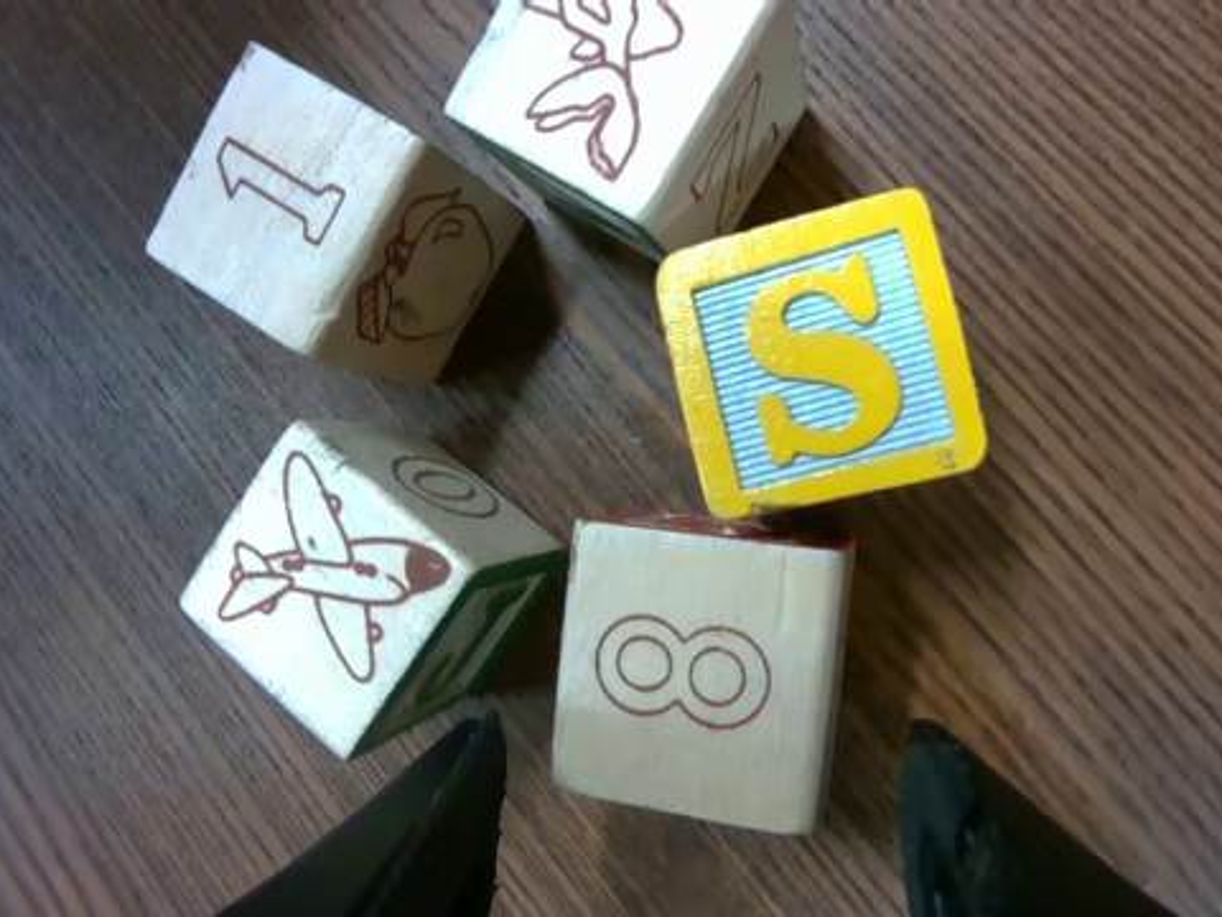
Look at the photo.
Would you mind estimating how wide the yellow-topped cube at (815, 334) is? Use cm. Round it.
3 cm
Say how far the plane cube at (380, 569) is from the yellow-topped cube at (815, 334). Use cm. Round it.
6 cm
